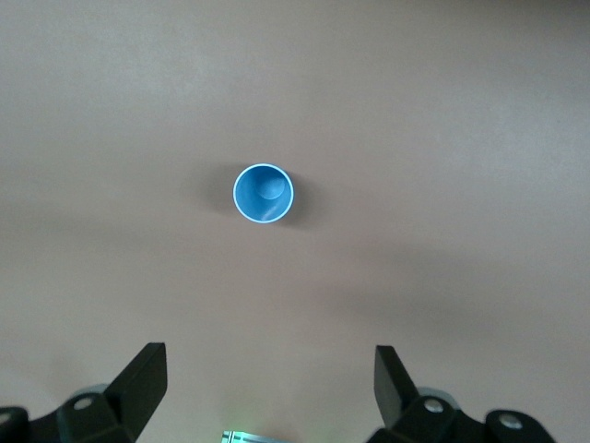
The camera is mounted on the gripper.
### Camera distance of the spot at pixel (159, 377), in millimetres? Answer in JSON.
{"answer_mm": 145}

### how far between the spot at pixel (458, 250) and the spot at pixel (46, 254)
I need it in millimetres. Answer in JSON.
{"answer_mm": 692}

### So how far away from us is the spot at pixel (552, 371) in this picture, in millimetres? Answer in JSON.
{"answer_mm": 643}

### Estimate how far from the lens the spot at pixel (382, 83) is. I need it in millimetres. Answer in JSON.
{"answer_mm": 533}

